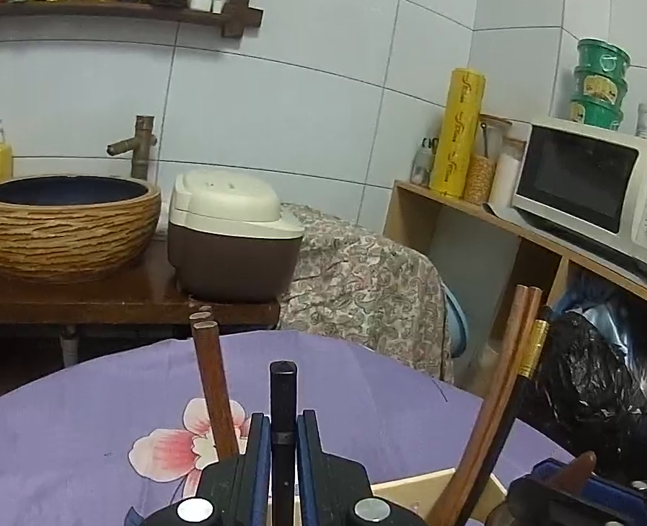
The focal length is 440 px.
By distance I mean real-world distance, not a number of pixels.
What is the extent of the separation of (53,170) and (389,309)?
84.9cm

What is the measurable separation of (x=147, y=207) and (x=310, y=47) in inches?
26.00

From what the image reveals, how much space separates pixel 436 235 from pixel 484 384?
52.1 cm

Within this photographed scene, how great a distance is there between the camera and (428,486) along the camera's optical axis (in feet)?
0.662

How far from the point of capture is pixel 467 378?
1197 mm

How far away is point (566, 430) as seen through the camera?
66.9cm

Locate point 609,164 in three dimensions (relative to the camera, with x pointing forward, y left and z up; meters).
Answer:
(0.775, -0.602, 0.222)

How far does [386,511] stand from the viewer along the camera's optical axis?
0.073 meters

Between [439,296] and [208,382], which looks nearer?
[208,382]

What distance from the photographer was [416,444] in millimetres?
447

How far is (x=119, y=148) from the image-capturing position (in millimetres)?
859

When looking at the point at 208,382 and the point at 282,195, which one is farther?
the point at 282,195

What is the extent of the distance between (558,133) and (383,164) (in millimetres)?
540

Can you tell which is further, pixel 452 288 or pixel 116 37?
pixel 452 288

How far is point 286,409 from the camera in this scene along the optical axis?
0.374 ft

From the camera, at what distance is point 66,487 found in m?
0.285

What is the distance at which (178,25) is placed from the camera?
937 mm

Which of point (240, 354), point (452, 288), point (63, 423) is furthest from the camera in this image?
point (452, 288)

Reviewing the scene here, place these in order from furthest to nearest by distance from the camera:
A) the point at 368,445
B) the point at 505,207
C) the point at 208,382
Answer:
the point at 505,207 → the point at 368,445 → the point at 208,382

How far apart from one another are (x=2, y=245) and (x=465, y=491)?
2.385 ft

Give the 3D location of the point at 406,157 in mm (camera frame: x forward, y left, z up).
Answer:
(1320, -256, 324)

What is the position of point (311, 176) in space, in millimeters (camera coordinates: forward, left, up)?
(1219, 32, 241)

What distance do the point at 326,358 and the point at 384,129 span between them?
34.96 inches
